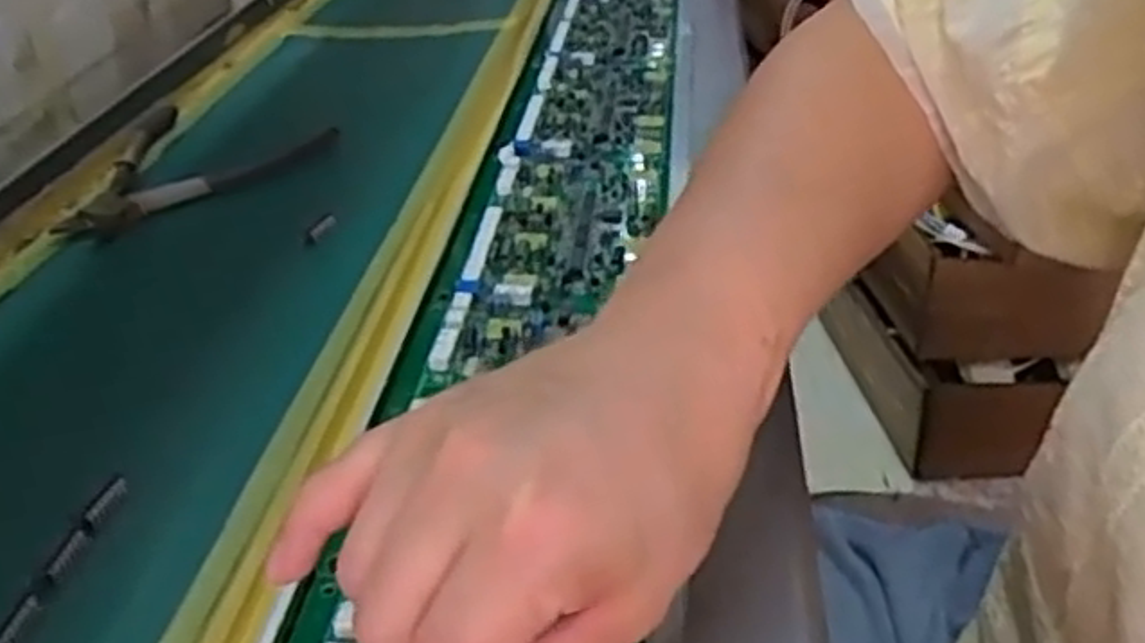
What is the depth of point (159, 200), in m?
0.555
